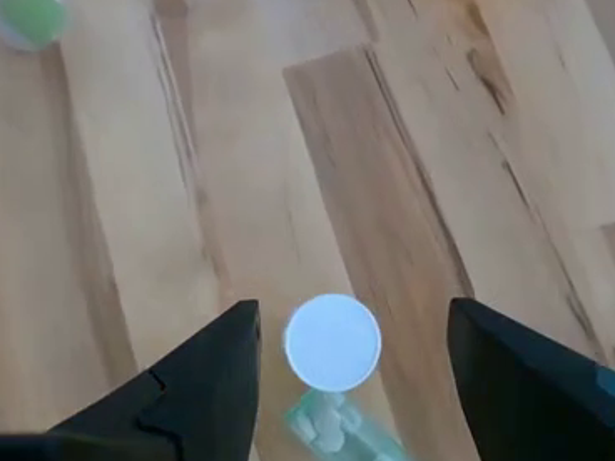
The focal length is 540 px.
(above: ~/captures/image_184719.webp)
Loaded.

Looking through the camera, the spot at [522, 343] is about 8.3 centimeters away.
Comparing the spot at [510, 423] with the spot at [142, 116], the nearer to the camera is the spot at [510, 423].
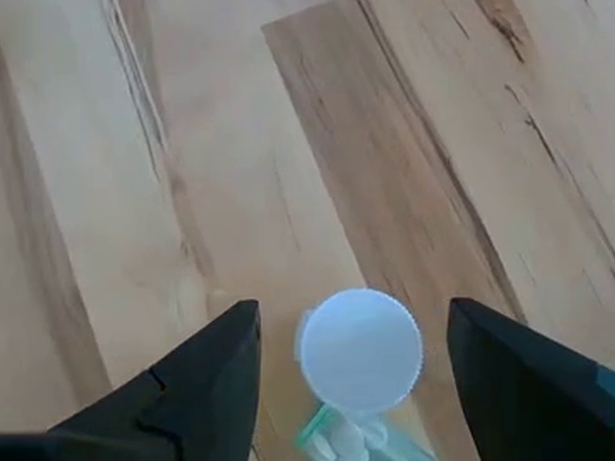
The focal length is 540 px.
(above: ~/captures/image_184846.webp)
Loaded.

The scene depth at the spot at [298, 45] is 18.8 centimeters.
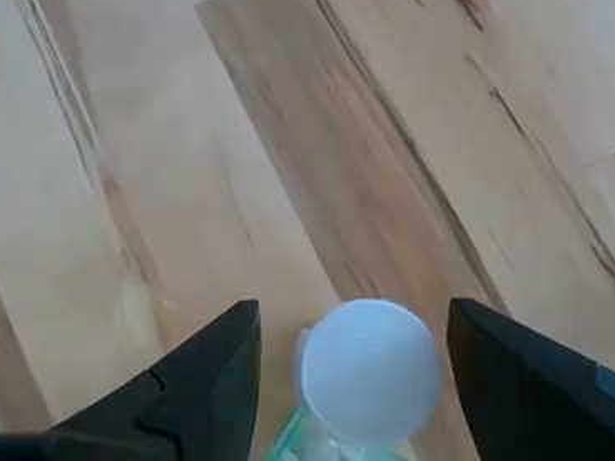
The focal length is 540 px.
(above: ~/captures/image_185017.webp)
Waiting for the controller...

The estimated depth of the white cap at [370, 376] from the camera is 10.3 centimeters.
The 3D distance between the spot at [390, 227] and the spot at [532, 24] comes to 8.3 centimeters.
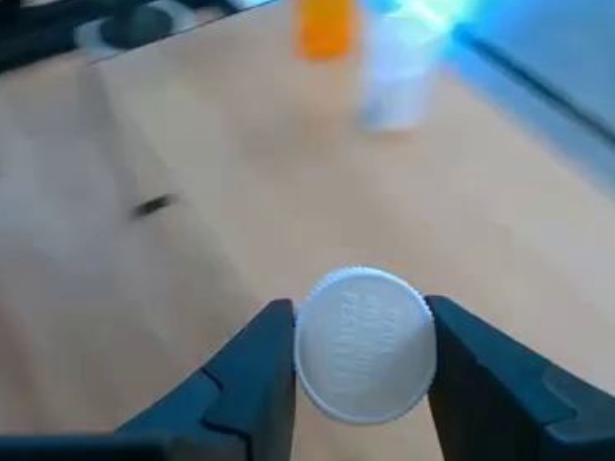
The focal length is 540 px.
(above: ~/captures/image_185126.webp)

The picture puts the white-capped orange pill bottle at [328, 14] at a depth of 33.1 centimeters.
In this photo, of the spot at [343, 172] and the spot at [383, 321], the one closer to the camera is the spot at [383, 321].
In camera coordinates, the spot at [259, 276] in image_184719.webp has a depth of 21.3 centimeters.
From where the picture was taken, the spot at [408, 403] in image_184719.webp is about 20.5 centimeters away.
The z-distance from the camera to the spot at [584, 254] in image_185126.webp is 26.5 centimeters.
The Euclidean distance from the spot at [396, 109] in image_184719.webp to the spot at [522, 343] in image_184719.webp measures 15.3 centimeters.
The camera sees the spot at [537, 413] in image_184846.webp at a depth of 7.3 centimeters.
